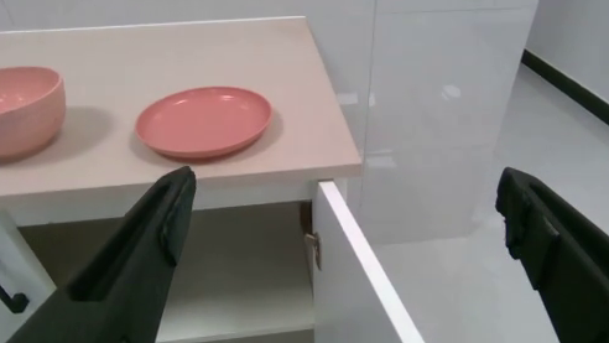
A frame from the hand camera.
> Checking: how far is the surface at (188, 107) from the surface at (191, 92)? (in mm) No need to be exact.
Around 24 mm.
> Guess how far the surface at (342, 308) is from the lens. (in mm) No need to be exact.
Around 472 mm.
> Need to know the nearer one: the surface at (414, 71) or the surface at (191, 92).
The surface at (191, 92).
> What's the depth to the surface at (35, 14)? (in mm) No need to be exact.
Around 894 mm.
